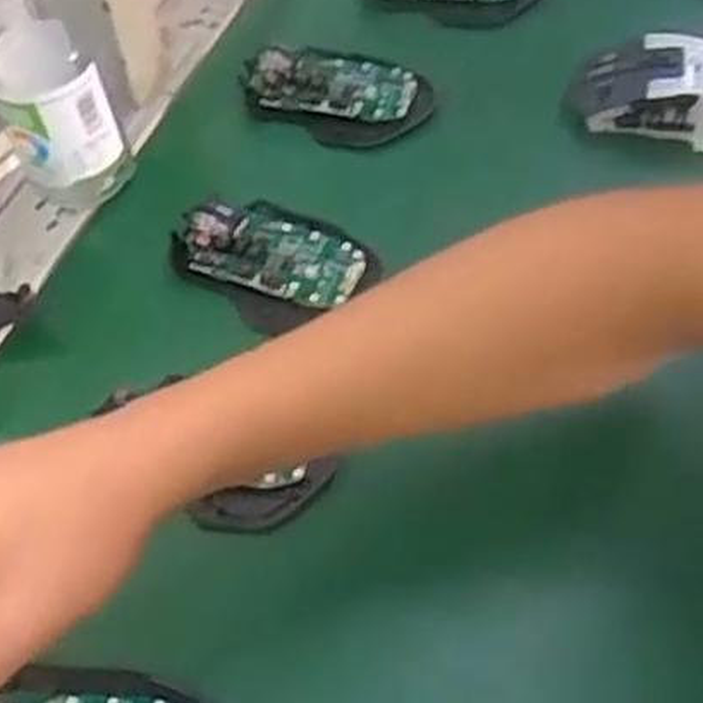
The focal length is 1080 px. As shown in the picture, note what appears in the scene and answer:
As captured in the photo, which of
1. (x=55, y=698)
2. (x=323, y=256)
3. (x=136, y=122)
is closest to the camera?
(x=55, y=698)

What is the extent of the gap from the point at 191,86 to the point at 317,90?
0.089 metres

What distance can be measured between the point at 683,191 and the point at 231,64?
0.341 meters

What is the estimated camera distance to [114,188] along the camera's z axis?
0.621 metres

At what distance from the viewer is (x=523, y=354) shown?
1.306 ft

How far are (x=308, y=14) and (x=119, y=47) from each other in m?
0.129

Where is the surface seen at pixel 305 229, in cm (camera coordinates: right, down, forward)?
(-2.5, -6.7, 58.6)

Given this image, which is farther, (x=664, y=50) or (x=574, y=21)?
(x=574, y=21)

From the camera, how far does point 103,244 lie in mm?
649

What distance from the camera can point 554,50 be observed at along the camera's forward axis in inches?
26.81

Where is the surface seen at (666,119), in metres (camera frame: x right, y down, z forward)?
(0.174, -0.128, 0.597)

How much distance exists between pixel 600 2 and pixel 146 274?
1.083ft

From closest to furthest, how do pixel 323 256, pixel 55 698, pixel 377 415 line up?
pixel 377 415 → pixel 55 698 → pixel 323 256

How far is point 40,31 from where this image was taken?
1.849 feet

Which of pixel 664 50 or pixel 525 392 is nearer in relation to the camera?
pixel 525 392

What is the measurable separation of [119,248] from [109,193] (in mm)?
43

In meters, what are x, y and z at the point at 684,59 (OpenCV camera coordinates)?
(0.182, -0.160, 0.590)

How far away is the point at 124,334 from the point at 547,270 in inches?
12.00

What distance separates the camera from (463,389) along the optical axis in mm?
400

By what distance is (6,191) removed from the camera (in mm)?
626

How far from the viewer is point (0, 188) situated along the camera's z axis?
62.7 centimetres

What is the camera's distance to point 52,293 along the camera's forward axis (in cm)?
62.1

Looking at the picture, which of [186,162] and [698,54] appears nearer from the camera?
[698,54]
